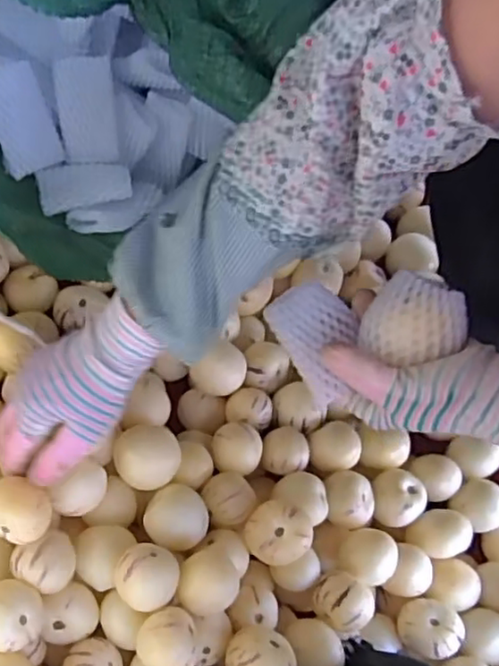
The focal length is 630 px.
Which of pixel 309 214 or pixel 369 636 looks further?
pixel 369 636

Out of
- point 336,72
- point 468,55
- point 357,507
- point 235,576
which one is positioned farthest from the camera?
point 357,507

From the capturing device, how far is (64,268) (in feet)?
1.879

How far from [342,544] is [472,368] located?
22.8cm

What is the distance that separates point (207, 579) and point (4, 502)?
166 millimetres

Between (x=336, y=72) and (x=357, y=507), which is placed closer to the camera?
(x=336, y=72)

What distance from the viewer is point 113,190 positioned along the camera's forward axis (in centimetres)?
59.6

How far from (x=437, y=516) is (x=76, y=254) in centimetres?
41.9

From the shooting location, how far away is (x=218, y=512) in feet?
1.748

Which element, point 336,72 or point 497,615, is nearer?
point 336,72

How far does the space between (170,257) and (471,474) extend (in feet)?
1.354

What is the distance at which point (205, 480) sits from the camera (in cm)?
54.2

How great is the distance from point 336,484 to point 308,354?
0.179m

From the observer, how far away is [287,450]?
0.584m

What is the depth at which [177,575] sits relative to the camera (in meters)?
0.455

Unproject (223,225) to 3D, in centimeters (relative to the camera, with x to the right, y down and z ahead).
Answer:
(-1.8, -6.0, 39.1)

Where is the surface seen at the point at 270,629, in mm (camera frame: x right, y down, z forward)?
(18, 239, 490)

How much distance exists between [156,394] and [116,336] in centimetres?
13.4

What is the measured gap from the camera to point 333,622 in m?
0.522

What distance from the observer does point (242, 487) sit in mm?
542

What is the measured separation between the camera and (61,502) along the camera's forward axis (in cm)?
46.7

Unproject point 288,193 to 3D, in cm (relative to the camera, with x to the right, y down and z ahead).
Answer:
(1.8, -7.2, 37.3)

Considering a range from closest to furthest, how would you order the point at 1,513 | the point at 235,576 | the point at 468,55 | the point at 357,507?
the point at 468,55 → the point at 1,513 → the point at 235,576 → the point at 357,507
